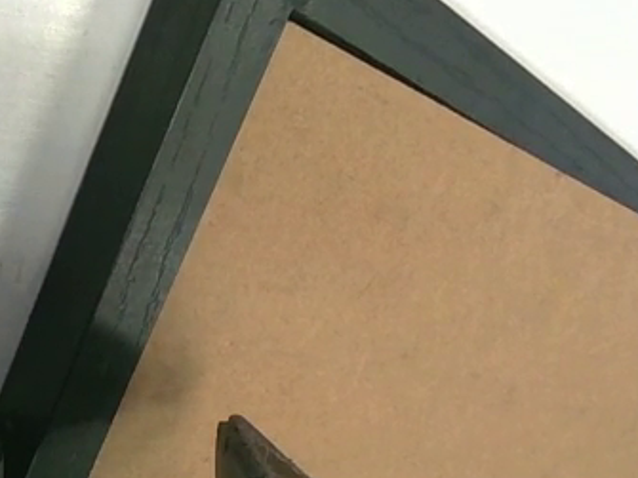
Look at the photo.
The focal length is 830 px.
Q1. how far away is the spot at pixel <322, 469> from the camera in this shot
Use mm.
A1. Roughly 201 millimeters.

Q2. Does the spot at pixel <355, 248> sit beyond the 400 millimeters mark from the camera? Write 1 for yes and 0 for no.
A2. 0

Q3. Tell me how far it is between the spot at pixel <368, 233> and the spot at pixel <322, 469>. Use mm.
A3. Straight line: 61 millimeters.

Q4. Give the depth of the spot at pixel <526, 385> relative to the camera. Use mm.
A4. Around 251 millimeters.

